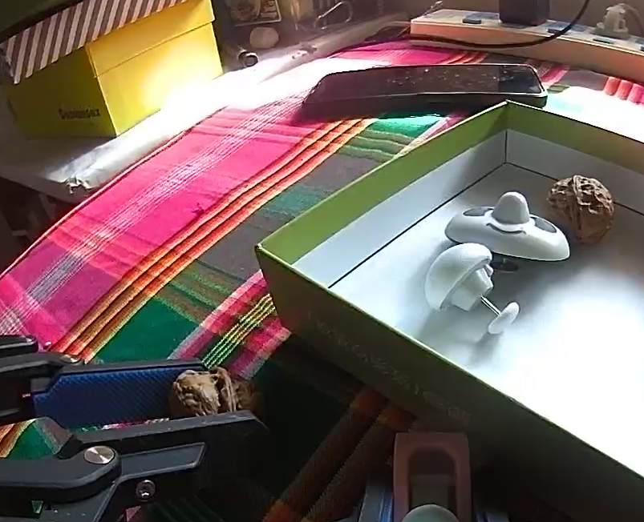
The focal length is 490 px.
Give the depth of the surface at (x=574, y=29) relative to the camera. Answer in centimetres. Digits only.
37.9
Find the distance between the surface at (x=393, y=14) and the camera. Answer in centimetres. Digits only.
60.8
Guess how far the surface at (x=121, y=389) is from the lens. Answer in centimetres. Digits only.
13.9
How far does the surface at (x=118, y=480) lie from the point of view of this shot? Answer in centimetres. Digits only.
9.2
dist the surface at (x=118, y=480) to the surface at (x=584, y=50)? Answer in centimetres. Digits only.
42.9
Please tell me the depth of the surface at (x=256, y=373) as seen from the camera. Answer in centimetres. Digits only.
16.5
